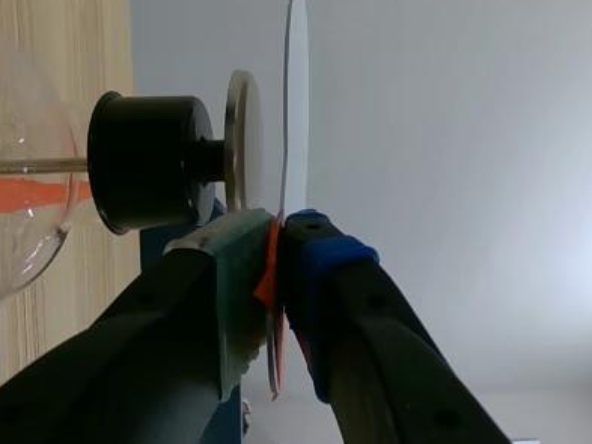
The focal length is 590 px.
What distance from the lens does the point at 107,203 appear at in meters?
0.156

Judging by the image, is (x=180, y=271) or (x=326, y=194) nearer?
(x=180, y=271)

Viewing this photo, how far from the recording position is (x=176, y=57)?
117.0 centimetres

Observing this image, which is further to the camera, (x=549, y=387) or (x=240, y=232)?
(x=549, y=387)

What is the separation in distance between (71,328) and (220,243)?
33.6 cm

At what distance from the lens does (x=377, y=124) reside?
4.424ft

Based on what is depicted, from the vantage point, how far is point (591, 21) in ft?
3.655

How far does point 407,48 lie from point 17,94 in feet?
3.133

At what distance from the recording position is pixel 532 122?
1.343 meters

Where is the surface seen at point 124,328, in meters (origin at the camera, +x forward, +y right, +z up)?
(0.081, -0.023, -0.014)

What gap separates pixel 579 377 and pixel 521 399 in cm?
28.7

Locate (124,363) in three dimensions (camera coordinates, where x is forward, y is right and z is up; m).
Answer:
(0.074, -0.021, -0.017)

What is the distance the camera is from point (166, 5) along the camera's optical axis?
42.19 inches

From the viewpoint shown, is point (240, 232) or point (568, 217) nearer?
point (240, 232)

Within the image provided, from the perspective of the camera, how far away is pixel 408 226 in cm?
168.1

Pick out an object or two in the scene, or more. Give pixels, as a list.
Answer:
- disc (292, 86)

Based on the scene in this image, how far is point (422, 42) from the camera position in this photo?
116.0 centimetres

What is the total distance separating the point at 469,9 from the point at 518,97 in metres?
0.275
